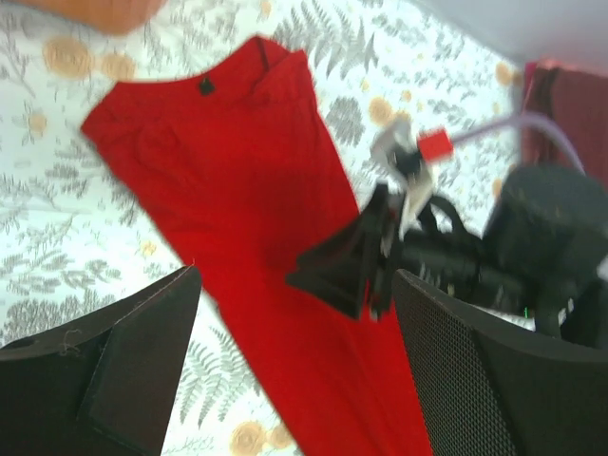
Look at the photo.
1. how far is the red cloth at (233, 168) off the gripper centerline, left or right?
With respect to the gripper tips, the lateral displacement of the red cloth at (233, 168) is 66 mm left.
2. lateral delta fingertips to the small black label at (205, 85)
With respect to the gripper tips, the lateral displacement of the small black label at (205, 85) is 95 mm left.
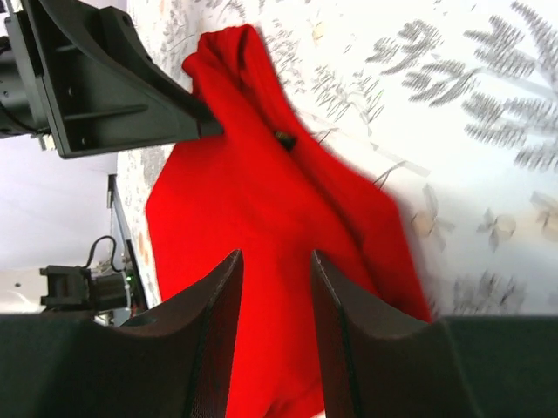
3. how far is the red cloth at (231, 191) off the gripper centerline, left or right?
With respect to the gripper tips, the lateral displacement of the red cloth at (231, 191) is 29 mm left.
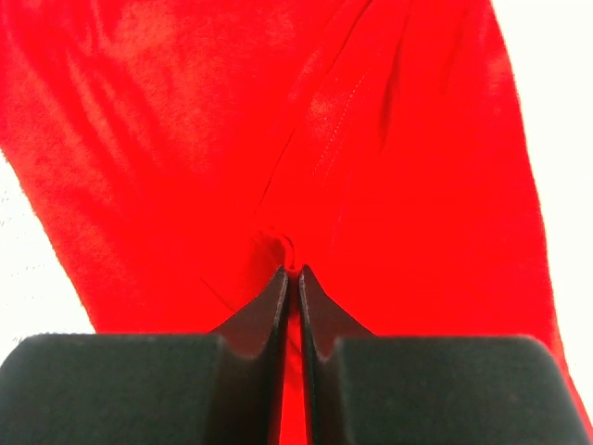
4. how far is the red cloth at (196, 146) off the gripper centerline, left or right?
With respect to the gripper tips, the lateral displacement of the red cloth at (196, 146) is 46 mm left.
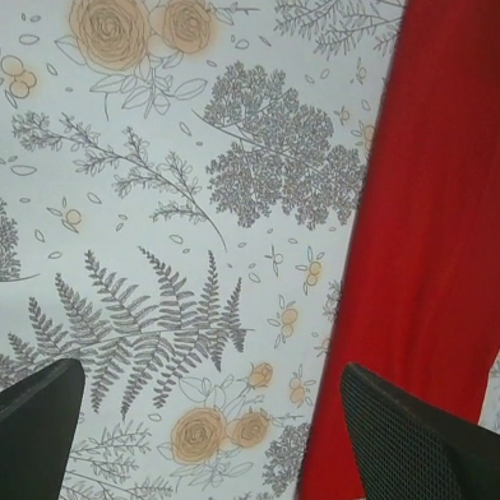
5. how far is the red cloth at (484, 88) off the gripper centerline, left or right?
With respect to the gripper tips, the lateral displacement of the red cloth at (484, 88) is 196 mm right.
